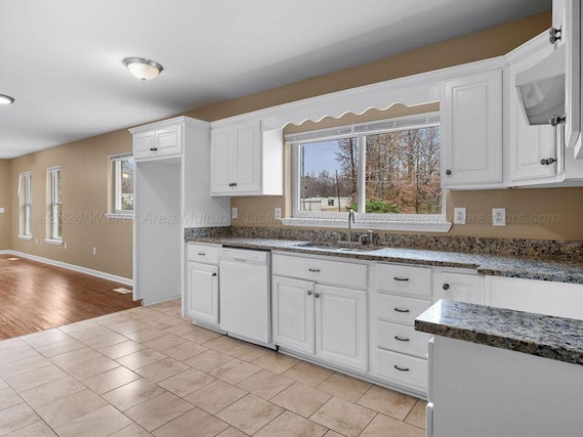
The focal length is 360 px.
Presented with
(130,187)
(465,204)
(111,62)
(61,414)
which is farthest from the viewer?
(130,187)

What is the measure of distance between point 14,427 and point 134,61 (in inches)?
108

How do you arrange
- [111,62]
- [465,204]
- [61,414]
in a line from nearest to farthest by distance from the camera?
[61,414] → [465,204] → [111,62]

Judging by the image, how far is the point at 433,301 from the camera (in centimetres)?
220

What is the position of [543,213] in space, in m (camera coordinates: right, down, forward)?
(1.67, -0.03, 2.34)

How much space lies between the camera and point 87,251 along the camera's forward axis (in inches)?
259

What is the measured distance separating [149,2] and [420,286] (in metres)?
2.49

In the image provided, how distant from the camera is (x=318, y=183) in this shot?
3.60m

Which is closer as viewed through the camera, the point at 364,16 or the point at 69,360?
the point at 364,16

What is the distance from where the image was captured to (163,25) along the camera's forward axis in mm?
2546

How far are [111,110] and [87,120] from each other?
821 millimetres

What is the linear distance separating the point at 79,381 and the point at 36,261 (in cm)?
694

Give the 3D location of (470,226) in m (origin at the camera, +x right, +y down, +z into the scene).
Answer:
(1.33, 0.06, 2.62)

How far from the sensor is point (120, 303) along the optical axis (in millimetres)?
4627

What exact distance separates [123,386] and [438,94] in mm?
2990

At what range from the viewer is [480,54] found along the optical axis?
2593 millimetres

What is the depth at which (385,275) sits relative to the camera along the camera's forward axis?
2.38 metres

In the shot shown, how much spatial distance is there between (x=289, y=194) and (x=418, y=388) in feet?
7.12

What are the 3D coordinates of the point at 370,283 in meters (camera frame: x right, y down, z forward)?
(0.55, 0.45, 2.46)

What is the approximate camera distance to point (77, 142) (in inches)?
270

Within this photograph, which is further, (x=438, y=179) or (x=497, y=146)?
(x=438, y=179)

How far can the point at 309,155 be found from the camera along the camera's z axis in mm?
3665
